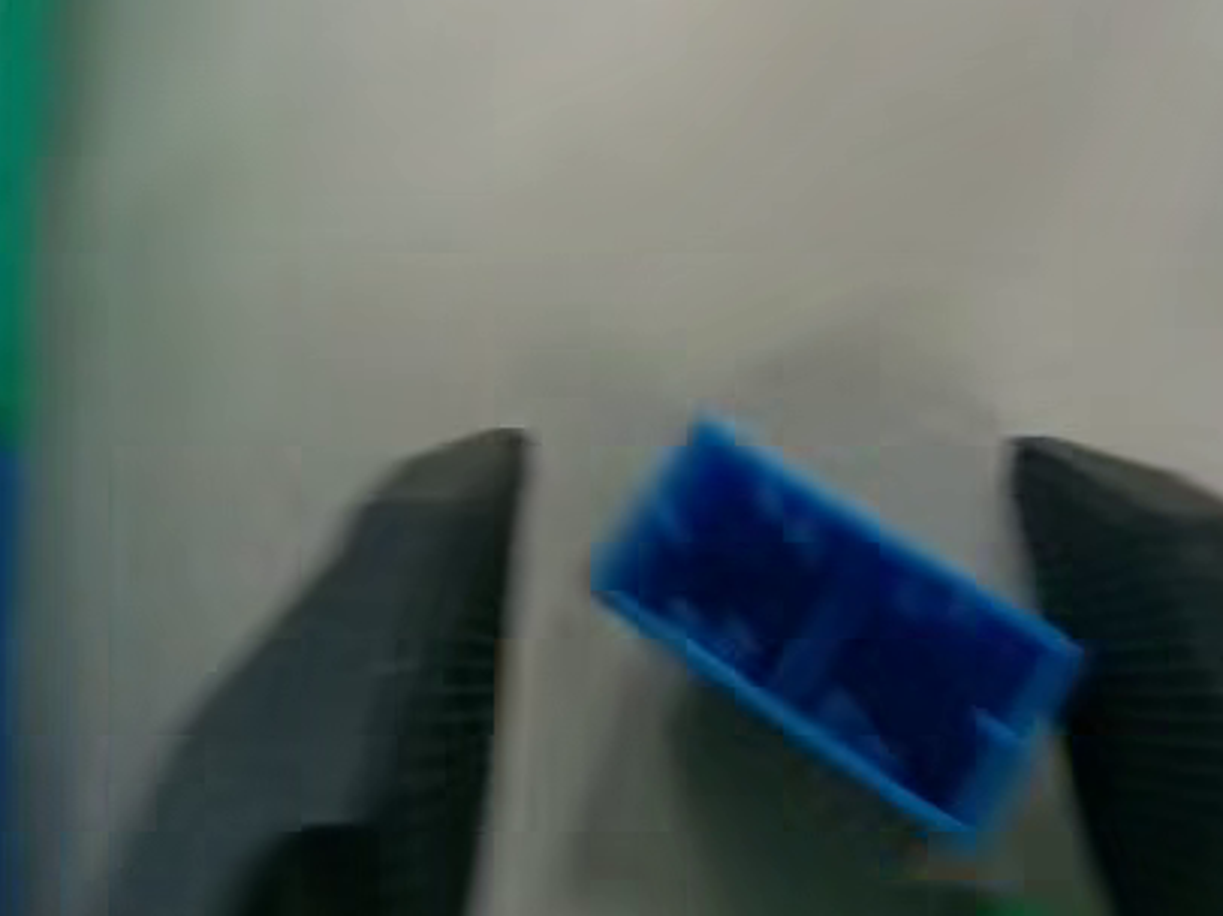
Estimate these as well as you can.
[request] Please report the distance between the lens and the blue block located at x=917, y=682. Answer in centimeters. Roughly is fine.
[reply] 9 centimeters
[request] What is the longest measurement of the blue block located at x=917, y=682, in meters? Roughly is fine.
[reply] 0.03 meters
